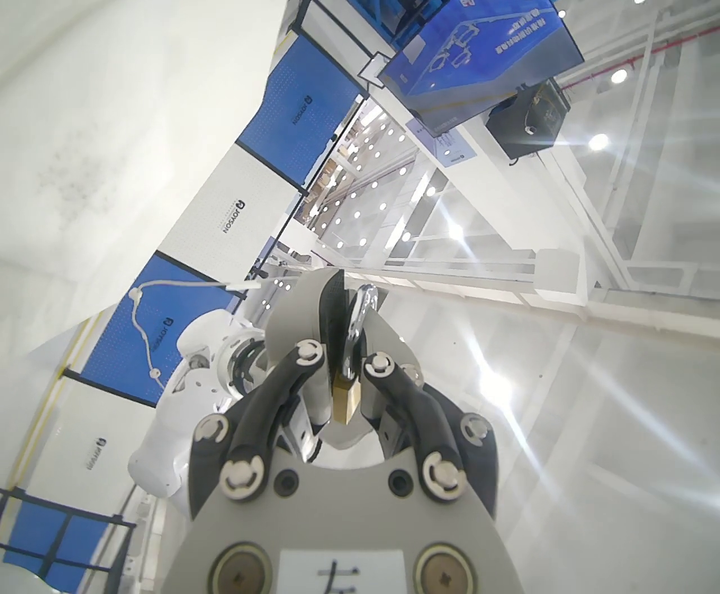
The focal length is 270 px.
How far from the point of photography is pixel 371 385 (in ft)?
0.305

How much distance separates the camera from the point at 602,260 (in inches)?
139.37

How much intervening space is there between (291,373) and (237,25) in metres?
0.397

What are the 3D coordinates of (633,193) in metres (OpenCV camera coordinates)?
(3.849, -1.400, 3.346)

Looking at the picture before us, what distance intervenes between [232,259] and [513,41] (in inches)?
118.14

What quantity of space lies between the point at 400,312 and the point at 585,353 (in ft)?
11.966

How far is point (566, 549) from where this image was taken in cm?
301.3

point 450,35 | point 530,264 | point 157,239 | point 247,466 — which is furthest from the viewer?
point 530,264

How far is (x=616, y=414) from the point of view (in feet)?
10.273

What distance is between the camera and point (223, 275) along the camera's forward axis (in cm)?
298.1

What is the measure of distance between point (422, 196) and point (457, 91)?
448.8cm

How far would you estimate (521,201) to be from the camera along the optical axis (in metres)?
3.345

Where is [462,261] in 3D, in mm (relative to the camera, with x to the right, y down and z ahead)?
(2379, -739, 5626)

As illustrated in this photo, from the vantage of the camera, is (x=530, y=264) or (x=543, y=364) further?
(x=530, y=264)

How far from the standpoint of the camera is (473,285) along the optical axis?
4954 mm

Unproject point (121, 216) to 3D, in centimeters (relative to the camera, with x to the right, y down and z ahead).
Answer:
(-29.2, -10.2, 32.9)

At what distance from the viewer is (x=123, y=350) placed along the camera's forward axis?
2.800 meters

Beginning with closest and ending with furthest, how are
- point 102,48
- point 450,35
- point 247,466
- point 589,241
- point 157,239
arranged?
1. point 247,466
2. point 102,48
3. point 157,239
4. point 450,35
5. point 589,241

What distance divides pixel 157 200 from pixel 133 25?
31.4 cm

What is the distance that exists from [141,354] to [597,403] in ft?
18.444

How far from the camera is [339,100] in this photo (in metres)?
3.136

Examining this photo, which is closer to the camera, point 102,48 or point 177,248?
point 102,48

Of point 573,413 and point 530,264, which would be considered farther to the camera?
point 530,264
